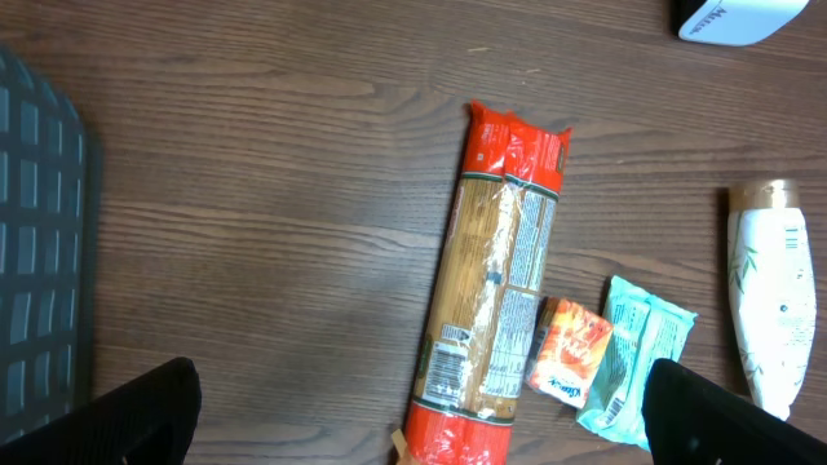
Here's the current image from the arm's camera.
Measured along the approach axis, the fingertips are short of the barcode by 17.3 centimetres.
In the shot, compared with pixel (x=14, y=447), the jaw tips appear higher.
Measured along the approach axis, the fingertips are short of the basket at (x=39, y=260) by 14.4 centimetres.
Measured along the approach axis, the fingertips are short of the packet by 19.9 centimetres.
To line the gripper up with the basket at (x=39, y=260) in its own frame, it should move 22.4 centimetres to the left and 5.1 centimetres down.
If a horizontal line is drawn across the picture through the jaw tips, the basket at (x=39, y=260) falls above it.
